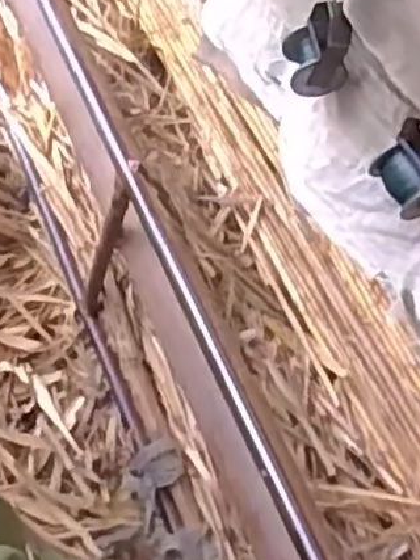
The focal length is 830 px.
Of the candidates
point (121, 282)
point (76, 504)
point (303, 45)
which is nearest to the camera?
point (303, 45)

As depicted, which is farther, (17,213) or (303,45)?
(17,213)

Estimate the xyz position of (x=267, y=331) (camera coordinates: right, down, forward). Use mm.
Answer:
(70, 61, 1069)

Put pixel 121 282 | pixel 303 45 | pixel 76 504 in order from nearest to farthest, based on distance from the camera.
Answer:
pixel 303 45 → pixel 76 504 → pixel 121 282

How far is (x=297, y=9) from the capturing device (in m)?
0.721

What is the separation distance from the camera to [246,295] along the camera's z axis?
1.057 metres

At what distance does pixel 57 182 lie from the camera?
108.8 centimetres

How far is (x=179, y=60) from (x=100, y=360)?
480 millimetres

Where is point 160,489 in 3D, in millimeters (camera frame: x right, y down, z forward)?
(-59, 236, 988)

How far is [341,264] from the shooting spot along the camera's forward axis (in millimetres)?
1088

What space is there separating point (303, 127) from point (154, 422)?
438 mm

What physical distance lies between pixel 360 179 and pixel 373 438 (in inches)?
16.08

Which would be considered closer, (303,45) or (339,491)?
(303,45)

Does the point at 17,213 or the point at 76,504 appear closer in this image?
the point at 76,504

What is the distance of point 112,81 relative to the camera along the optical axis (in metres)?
1.176

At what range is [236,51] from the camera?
0.817 m

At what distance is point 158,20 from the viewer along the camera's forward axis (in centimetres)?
129.5

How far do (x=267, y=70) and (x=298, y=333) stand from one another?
40.2 cm

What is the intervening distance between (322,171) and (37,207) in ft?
1.678

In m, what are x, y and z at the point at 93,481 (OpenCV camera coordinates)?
(-0.133, 0.225, 0.967)

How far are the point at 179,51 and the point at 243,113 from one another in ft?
0.531

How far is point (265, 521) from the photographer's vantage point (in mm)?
800

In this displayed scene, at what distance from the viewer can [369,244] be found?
743mm
